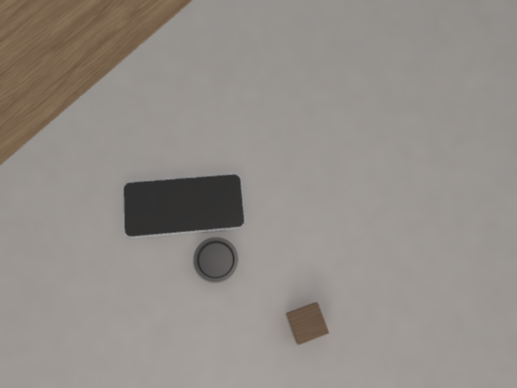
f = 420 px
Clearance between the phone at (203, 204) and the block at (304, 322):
4.6 in
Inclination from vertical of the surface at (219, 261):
90°
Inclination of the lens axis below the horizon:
75°
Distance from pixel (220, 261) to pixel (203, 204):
2.9 in
